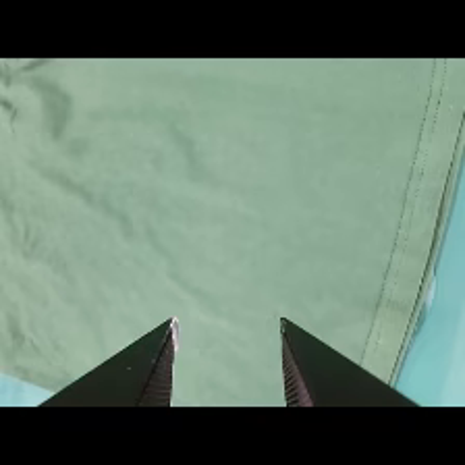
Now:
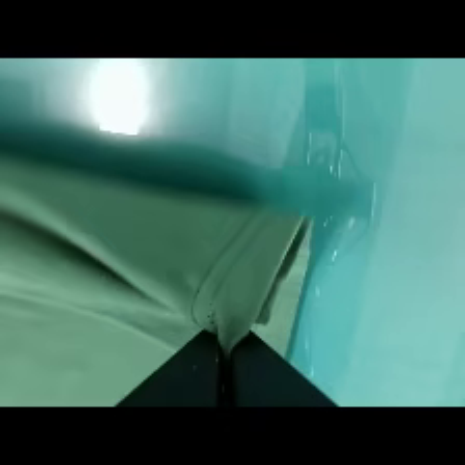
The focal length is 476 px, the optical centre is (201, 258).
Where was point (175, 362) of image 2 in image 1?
on the gripper
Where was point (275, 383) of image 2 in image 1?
on the gripper
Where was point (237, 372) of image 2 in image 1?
on the gripper
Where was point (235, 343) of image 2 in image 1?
on the gripper
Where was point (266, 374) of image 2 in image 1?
on the gripper
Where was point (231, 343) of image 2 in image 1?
on the gripper
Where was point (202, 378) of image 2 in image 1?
on the gripper
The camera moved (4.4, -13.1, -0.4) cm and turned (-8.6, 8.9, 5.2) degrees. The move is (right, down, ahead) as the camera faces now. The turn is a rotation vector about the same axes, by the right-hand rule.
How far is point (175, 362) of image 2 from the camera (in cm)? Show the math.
Match in image 1: it moves with the camera, so can't triangulate
Depth by eye: about 12.9 cm
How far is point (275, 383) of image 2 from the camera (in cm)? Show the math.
Match in image 1: it moves with the camera, so can't triangulate
Depth by eye: about 11.5 cm
